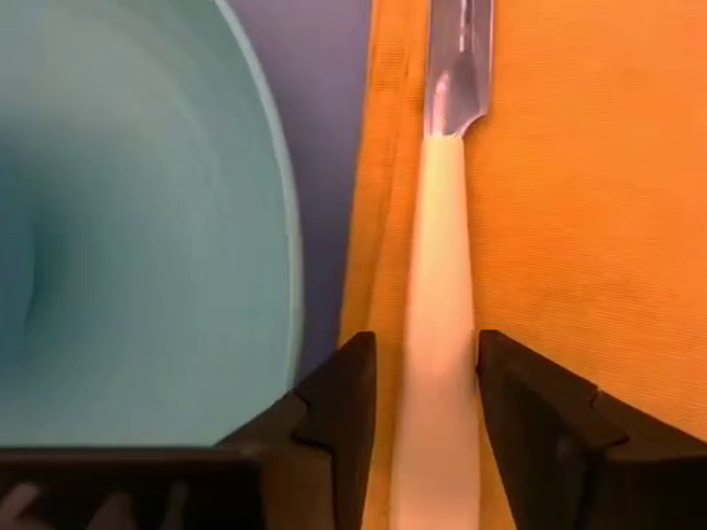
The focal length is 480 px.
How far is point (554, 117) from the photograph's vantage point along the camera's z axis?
0.379ft

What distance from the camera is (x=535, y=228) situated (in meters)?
0.114

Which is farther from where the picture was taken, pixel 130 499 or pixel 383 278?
pixel 383 278

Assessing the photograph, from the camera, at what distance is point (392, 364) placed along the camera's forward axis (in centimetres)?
11.4

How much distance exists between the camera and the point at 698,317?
0.338ft

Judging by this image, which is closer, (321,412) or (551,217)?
(321,412)

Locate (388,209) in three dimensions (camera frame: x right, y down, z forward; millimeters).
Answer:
(9, -14, 120)

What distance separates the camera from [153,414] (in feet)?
0.424

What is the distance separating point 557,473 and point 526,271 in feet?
0.186

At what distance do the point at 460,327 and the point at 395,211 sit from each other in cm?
3.3

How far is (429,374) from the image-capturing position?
0.108m

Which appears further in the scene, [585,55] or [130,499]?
[585,55]

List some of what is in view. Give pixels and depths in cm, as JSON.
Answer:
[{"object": "orange napkin", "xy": [642, 221], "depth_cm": 10.9}, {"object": "cream-handled knife", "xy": [436, 280], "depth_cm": 11.0}]

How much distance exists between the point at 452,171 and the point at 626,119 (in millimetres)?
45

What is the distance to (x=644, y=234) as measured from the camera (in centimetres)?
10.9

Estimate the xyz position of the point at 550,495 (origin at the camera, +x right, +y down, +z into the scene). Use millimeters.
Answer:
(29, 34, 69)

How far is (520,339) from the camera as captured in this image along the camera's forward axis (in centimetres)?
11.2

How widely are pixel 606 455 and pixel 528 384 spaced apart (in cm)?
2.1
